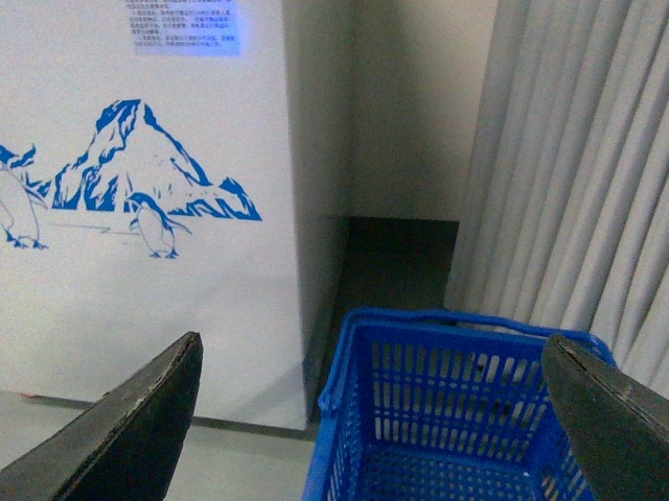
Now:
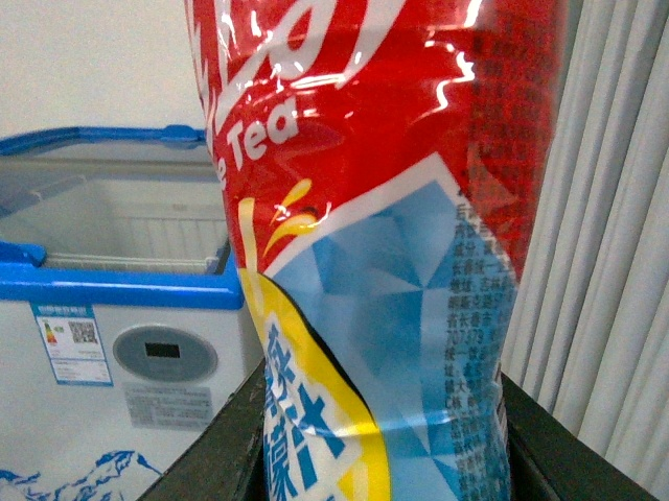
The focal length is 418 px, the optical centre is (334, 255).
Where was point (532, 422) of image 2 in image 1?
on the gripper
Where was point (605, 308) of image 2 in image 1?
out of view
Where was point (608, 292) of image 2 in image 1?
out of view
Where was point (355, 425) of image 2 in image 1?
out of view
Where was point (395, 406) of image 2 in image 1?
out of view
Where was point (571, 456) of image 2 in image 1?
on the gripper
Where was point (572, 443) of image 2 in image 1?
on the gripper
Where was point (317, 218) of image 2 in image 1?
out of view
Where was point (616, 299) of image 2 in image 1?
out of view
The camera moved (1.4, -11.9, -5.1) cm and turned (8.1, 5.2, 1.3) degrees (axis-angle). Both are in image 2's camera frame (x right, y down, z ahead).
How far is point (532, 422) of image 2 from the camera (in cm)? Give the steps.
Match in image 1: it moves with the camera, so can't triangulate
Depth by eye ≈ 7.1 cm
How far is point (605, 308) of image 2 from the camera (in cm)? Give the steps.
Match in image 1: out of view, so can't triangulate
Depth by eye ≈ 47.8 cm
